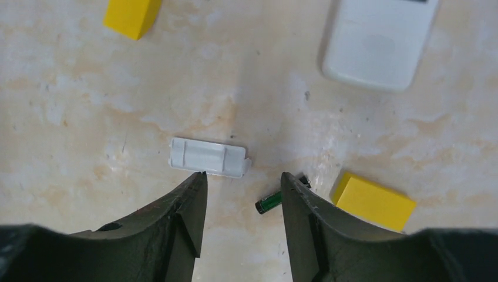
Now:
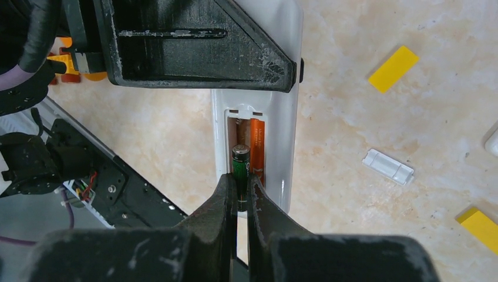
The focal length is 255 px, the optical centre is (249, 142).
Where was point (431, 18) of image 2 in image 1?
out of view
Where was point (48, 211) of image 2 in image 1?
out of view
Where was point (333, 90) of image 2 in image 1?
[75, 63]
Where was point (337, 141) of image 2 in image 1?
[121, 144]
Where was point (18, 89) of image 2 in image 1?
out of view
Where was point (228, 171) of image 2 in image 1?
moved
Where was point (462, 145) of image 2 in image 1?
[295, 82]
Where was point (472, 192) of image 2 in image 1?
[336, 150]
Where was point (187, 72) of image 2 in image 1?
moved
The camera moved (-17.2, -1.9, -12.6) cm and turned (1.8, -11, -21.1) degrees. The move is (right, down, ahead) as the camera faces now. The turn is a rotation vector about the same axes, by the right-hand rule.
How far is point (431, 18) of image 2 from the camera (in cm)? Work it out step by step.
Match in image 1: out of view, so can't triangulate
Depth by eye ≈ 29.0 cm
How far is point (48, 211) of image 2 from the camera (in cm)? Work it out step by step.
Match in image 1: out of view, so can't triangulate
Depth by eye ≈ 52.4 cm
